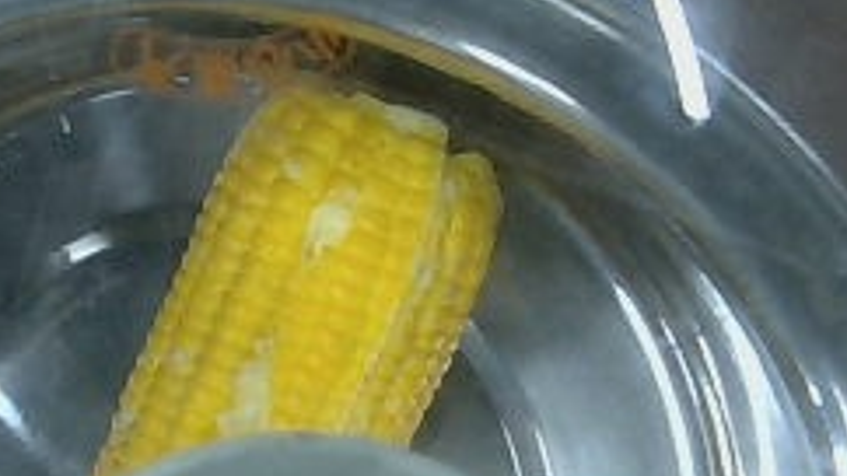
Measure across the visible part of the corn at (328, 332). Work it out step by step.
True size: about 4.8 cm
Opposite edges: (179, 268), (439, 380)
Apparent size = sqrt((439 - 179)^2 + (380 - 268)^2) = 283 px
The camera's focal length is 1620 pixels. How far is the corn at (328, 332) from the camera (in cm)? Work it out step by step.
Depth = focal length * true size / apparent size = 1620 * 4.8 / 283 = 27.5 cm
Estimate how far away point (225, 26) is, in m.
0.247
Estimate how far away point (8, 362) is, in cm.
28.1
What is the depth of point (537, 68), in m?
0.238
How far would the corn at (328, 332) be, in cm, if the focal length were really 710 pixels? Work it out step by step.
Depth = focal length * true size / apparent size = 710 * 4.8 / 283 = 12.0 cm
